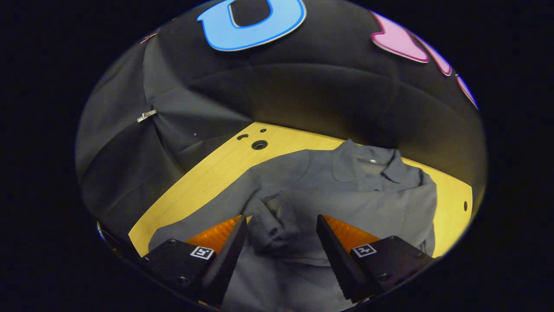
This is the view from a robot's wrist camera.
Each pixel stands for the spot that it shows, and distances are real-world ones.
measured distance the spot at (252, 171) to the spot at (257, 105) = 29 centimeters.
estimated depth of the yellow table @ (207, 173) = 37 centimeters.
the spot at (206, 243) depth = 8 centimeters.
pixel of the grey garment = (346, 195)
